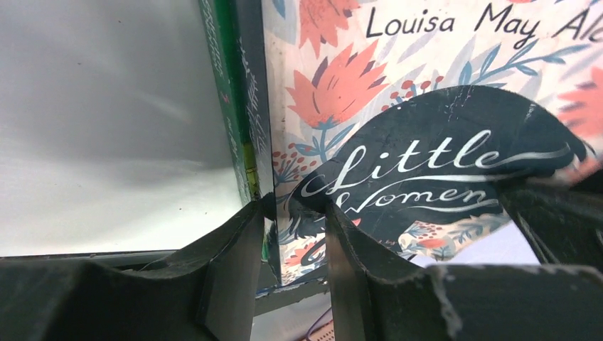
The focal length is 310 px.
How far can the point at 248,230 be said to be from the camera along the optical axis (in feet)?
0.344

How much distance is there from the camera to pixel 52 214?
0.123 m

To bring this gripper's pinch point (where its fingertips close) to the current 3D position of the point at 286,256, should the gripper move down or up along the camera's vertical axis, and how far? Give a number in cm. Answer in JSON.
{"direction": "down", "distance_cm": 2.7}

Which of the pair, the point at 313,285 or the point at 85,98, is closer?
the point at 85,98

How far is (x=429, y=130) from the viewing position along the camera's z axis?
0.116 metres

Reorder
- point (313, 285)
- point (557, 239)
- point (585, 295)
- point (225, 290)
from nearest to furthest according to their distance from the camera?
point (585, 295) → point (225, 290) → point (557, 239) → point (313, 285)

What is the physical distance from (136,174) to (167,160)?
0.014m

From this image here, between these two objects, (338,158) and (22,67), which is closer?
(22,67)

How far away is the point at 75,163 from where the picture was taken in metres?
0.112

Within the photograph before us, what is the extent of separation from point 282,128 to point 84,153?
7.5 centimetres

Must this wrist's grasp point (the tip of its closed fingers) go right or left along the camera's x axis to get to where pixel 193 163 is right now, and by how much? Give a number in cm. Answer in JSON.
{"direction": "left", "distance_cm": 4.8}

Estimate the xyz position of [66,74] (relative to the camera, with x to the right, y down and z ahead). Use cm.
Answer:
(-7.1, -2.9, 9.0)

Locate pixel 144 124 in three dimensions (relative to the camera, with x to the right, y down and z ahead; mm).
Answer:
(-61, -19, 116)

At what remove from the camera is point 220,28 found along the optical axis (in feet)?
0.278

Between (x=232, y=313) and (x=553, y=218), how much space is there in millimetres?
137

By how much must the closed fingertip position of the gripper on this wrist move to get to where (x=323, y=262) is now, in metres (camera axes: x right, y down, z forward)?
(0.015, 0.036, 0.034)

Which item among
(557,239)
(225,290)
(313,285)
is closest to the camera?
(225,290)

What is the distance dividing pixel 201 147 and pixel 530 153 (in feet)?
0.469

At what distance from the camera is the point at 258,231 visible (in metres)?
0.122

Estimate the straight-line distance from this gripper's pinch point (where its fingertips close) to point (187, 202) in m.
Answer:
0.060

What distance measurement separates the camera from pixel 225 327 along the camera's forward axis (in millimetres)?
73

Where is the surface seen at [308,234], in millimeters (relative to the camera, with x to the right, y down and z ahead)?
(2, 30, 153)

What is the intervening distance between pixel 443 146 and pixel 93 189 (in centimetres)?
14.3

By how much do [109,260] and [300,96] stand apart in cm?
14.5

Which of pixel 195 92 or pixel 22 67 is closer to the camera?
pixel 22 67

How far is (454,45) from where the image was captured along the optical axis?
9.0cm

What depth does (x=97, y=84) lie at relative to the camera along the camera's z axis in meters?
0.096
